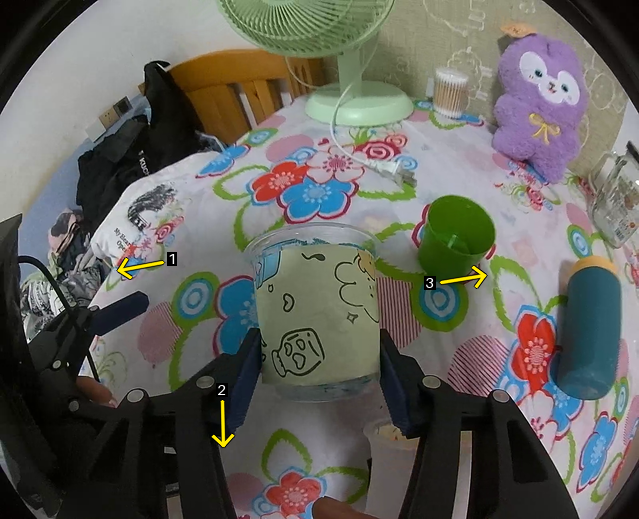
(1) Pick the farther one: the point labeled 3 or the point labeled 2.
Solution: the point labeled 3
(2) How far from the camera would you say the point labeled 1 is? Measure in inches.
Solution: 9.4 inches
